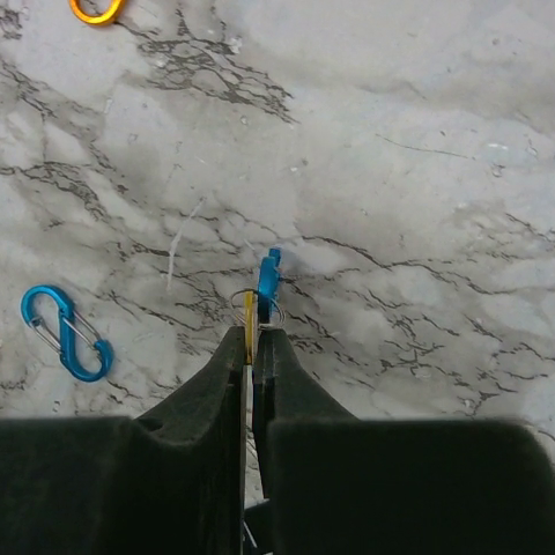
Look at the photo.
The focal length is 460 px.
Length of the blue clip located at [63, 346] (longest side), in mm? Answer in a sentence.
The real-world length of the blue clip located at [63, 346] comes to approximately 51 mm.

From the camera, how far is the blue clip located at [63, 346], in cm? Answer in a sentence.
In camera coordinates, the blue clip located at [63, 346] has a depth of 20.6 cm.

